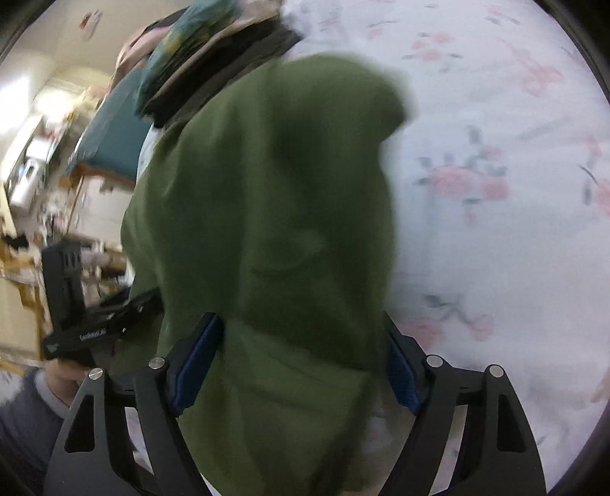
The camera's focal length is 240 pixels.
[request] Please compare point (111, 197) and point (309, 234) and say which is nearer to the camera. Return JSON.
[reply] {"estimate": "point (309, 234)"}
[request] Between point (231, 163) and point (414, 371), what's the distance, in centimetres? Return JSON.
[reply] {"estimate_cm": 10.4}
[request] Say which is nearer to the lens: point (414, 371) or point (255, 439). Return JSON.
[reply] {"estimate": "point (414, 371)"}
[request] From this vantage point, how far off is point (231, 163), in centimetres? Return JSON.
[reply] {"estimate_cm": 8.6}
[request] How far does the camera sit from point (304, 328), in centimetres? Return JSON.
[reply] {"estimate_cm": 9.5}
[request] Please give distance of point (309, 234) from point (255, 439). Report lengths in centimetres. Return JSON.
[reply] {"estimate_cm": 10.8}
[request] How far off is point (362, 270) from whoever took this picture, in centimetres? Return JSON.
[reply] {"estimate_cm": 8.3}
